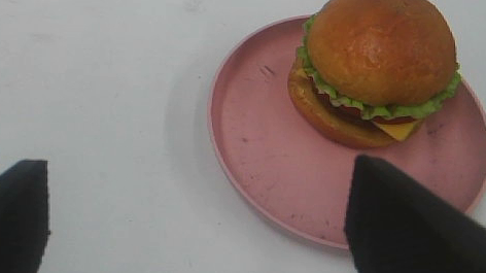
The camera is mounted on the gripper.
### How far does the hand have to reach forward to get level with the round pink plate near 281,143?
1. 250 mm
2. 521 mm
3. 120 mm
1

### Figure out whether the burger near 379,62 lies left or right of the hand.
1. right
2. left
1

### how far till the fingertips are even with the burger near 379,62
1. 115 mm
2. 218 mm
2

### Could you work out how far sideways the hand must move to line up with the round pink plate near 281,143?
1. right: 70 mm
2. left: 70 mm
1

